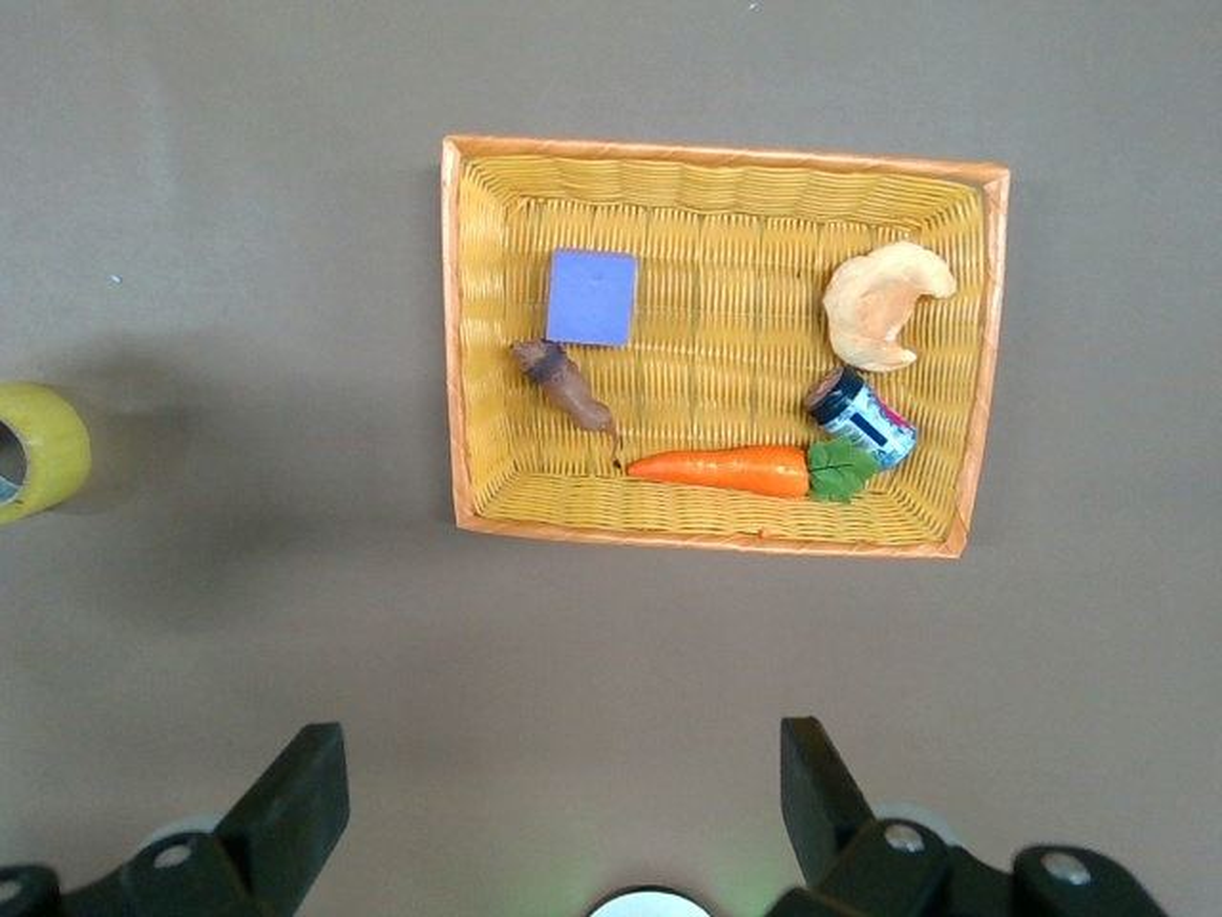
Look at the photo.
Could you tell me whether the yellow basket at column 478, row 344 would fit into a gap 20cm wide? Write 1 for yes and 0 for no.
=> 0
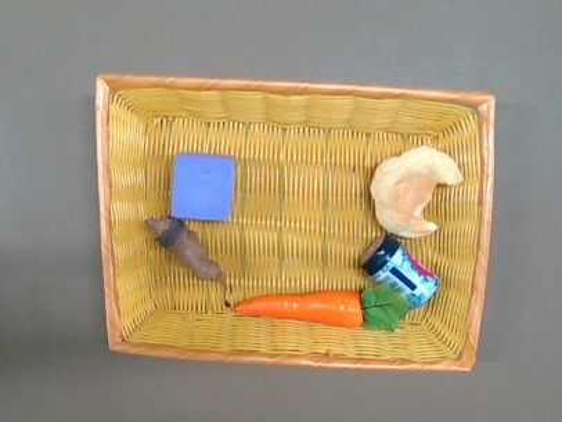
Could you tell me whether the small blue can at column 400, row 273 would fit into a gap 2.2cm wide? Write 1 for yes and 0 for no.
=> 0
